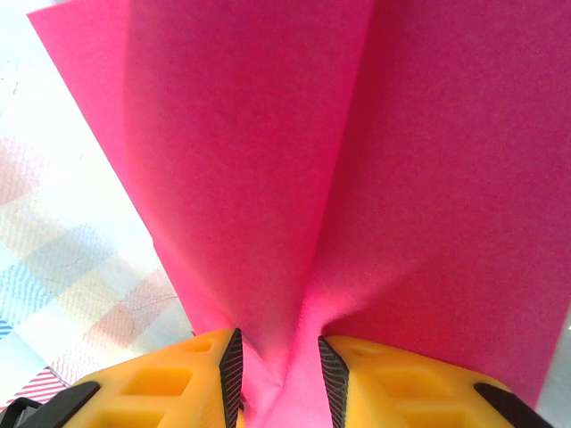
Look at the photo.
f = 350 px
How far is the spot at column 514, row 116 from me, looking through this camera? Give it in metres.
0.044 m
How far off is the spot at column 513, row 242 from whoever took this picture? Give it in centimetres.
5.4 cm
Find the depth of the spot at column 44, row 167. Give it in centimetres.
12.2 cm
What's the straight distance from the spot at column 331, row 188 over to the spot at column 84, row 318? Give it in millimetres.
225 mm
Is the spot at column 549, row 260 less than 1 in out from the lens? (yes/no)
No
